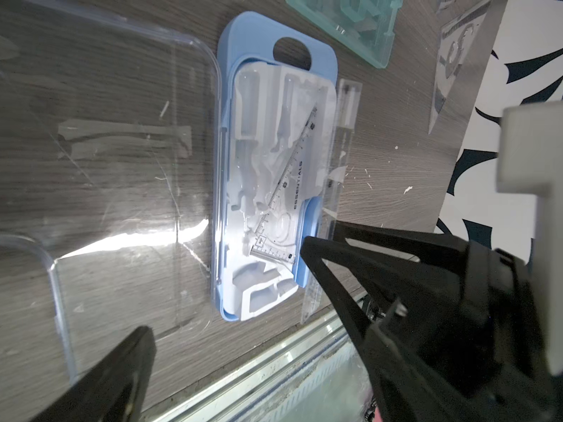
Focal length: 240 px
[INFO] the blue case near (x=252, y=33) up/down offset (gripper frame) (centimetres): up 11
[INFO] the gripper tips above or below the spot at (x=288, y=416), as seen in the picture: above
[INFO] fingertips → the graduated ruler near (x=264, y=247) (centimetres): 9
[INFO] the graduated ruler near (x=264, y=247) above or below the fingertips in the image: above
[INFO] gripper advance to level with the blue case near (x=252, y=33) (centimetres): 10
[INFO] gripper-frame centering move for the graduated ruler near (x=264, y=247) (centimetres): right 1; down 2
